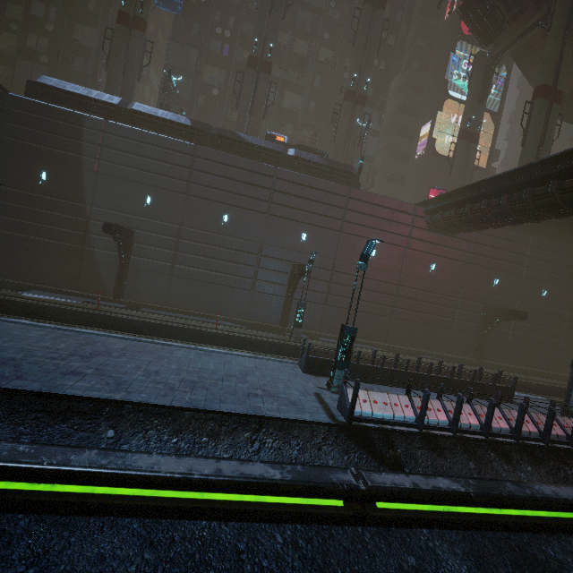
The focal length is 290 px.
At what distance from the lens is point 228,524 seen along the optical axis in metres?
5.50

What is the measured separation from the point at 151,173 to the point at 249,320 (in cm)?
1276

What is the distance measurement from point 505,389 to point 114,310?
21.0m

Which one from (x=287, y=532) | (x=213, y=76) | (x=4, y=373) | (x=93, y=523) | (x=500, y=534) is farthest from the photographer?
(x=213, y=76)

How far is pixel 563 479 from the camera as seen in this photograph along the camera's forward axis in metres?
9.05

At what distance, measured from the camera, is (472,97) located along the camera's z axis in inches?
1145

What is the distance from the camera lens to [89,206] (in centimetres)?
1977

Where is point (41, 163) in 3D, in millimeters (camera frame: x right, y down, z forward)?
(-16386, -8238, 19172)

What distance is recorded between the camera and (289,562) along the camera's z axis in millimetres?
4996

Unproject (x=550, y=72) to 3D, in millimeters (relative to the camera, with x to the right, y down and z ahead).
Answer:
(20161, -16395, 21906)

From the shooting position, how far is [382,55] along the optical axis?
3262cm

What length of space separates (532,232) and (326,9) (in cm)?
3233

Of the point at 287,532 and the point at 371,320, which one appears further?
the point at 371,320

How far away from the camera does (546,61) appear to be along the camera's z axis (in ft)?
72.0

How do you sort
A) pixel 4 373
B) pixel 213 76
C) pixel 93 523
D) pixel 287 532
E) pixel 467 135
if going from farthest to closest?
pixel 213 76 → pixel 467 135 → pixel 4 373 → pixel 287 532 → pixel 93 523

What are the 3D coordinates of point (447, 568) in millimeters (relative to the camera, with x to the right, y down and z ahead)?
(3081, 5415, 5492)

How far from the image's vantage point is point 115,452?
5.76 meters

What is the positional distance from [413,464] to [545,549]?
295 centimetres

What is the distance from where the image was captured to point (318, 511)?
5996 mm

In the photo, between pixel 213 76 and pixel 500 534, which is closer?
pixel 500 534

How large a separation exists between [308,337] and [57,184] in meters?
20.0

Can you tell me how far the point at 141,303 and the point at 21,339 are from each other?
10936 millimetres

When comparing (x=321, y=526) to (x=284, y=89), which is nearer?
(x=321, y=526)
